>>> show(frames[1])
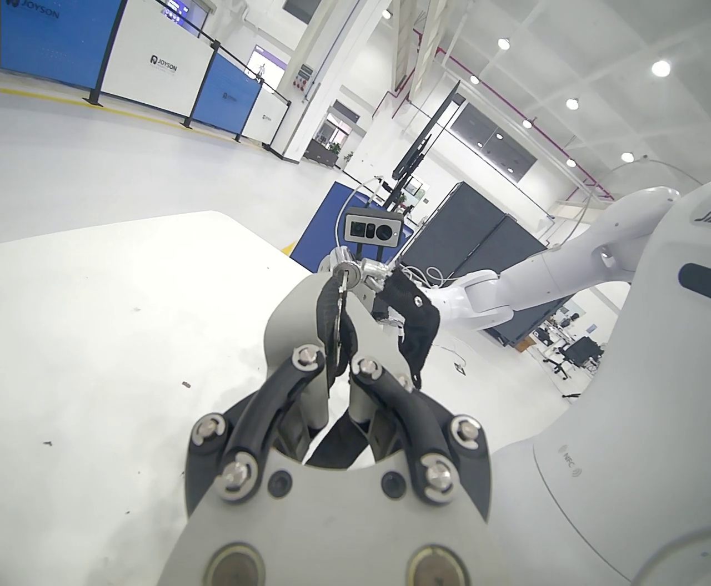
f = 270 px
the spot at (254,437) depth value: 0.07 metres
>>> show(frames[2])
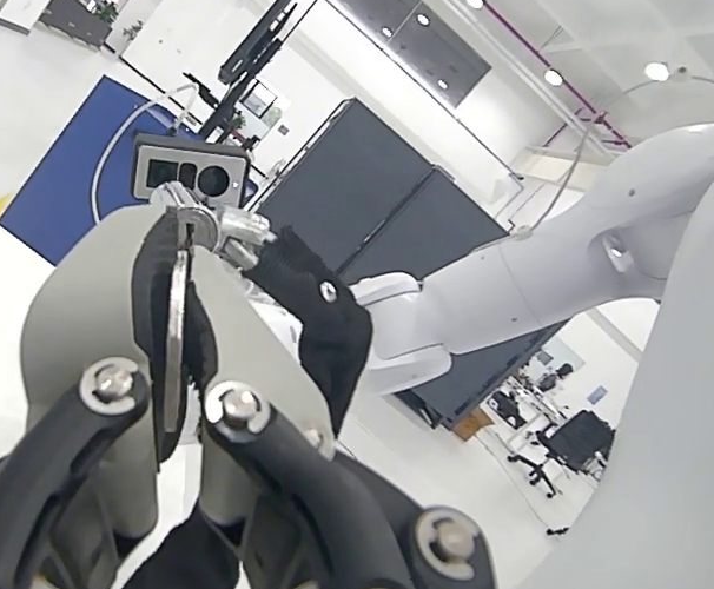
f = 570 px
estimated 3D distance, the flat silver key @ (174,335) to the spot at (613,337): 7.09 metres
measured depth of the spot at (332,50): 6.53 metres
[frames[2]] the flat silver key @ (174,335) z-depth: 0.11 metres
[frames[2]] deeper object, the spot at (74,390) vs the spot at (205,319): the spot at (205,319)
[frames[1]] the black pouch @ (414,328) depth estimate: 0.19 metres
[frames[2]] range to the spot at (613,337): 6.70 metres
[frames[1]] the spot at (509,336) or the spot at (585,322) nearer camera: the spot at (509,336)
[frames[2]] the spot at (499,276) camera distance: 0.57 metres
